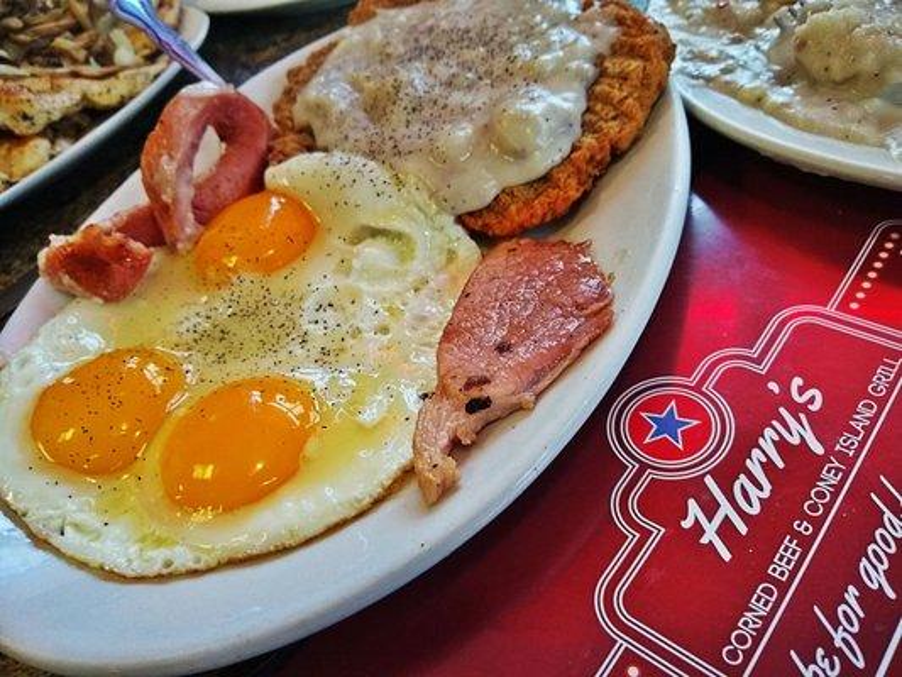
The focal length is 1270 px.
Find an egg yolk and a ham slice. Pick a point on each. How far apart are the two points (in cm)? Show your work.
Egg yolk: pixel (237, 444), depth ≈ 32.4 cm
Ham slice: pixel (508, 344), depth ≈ 32.6 cm
Gap in the image plane ≈ 7.4 cm
Depth gap = 32.6 − 32.4 = 0.2 cm
Distance = √(gap in the image plane² + depth gap²) = √(7.4² + 0.2²) = 7.4 cm
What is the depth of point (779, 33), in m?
0.406
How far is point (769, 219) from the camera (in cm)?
37.6
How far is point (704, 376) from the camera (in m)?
0.334
